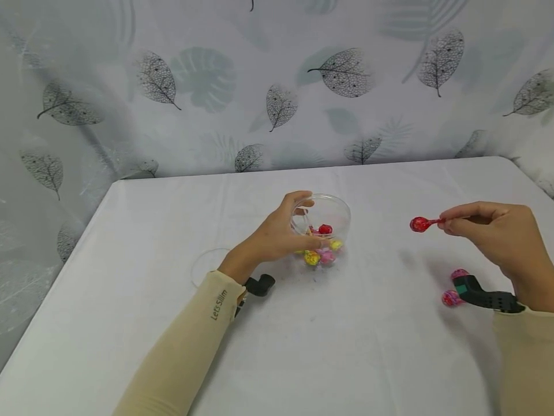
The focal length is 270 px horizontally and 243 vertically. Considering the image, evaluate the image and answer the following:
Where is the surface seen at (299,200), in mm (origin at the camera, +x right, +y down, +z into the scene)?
(38, -14, 457)

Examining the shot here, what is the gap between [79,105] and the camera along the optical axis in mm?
566

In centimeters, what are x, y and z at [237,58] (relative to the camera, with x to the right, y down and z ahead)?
(-7.8, -33.2, 54.5)

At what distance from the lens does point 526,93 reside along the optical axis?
59.1 cm

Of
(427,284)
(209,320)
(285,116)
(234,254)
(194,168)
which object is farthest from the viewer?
(194,168)

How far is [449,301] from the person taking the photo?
41.8cm

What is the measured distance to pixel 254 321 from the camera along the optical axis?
433 millimetres

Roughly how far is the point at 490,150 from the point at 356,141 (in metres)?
0.364

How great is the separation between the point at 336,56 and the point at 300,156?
26.4cm

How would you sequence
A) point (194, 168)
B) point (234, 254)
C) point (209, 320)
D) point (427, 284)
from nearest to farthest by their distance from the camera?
point (209, 320) < point (234, 254) < point (427, 284) < point (194, 168)

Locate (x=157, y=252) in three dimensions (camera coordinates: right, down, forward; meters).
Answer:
(-0.237, 0.099, 0.544)

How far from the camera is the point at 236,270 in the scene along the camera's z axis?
0.381 metres

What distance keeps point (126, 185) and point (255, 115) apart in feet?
1.267

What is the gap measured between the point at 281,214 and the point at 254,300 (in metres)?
0.170

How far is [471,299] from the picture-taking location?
340mm

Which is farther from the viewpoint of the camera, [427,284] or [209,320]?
[427,284]

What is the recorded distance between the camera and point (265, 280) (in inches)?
17.41

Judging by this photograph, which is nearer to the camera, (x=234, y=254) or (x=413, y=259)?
(x=234, y=254)

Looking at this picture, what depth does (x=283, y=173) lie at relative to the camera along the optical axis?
0.699m

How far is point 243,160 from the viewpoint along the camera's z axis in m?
0.727

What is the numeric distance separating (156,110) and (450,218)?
0.627 meters

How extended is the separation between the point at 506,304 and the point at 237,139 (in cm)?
61.1

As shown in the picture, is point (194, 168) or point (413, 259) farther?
point (194, 168)
